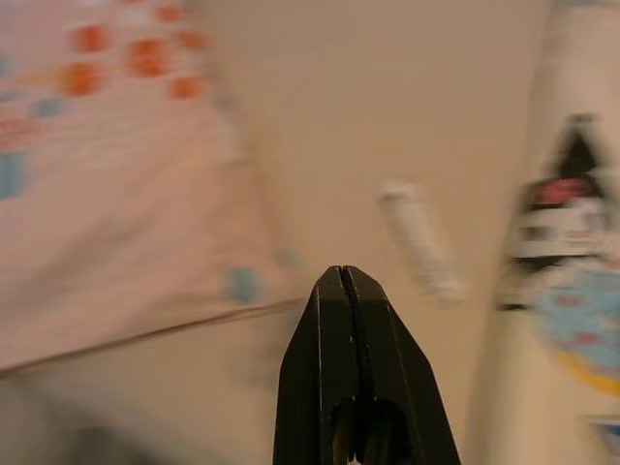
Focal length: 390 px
Between point column 163, row 213 and point column 307, row 405, the one closer to the camera is point column 307, row 405.
The depth of point column 91, row 187 is 289 mm.
From the lens, point column 29, row 61 is about 323 mm away.
The estimated distance from point column 223, row 267 to point column 91, row 187 is 115 mm.
Measured from the camera, point column 18, row 308 is 279 mm away.
From the lens, point column 26, row 284 is about 279 mm away.
The vector from point column 26, row 284 to point column 163, row 213 has a length of 109 mm.
In camera coordinates, point column 223, row 267 has a depth of 297 mm.
